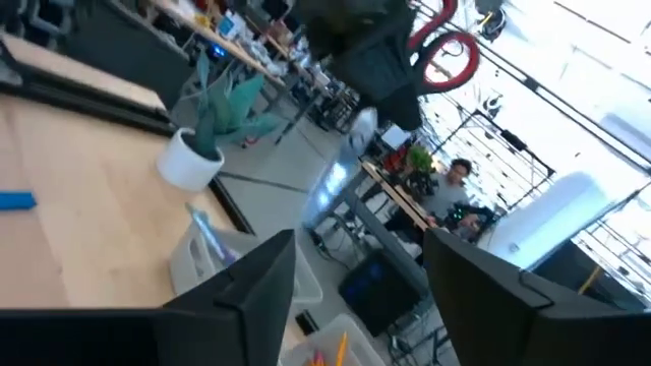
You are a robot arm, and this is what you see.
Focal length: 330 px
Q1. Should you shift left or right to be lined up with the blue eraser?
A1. left

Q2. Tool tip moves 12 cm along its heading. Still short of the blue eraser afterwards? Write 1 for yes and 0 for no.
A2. 1

